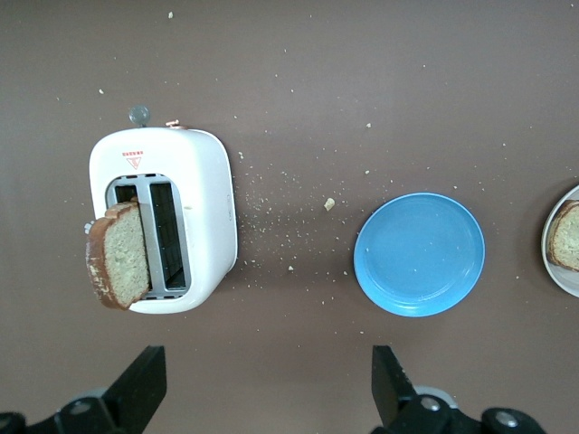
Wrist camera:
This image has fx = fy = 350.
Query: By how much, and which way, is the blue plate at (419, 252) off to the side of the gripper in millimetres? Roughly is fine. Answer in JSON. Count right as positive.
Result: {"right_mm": 210}
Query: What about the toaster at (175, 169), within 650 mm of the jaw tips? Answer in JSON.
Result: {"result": true}
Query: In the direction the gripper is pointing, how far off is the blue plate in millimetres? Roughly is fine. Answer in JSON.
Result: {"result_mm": 388}
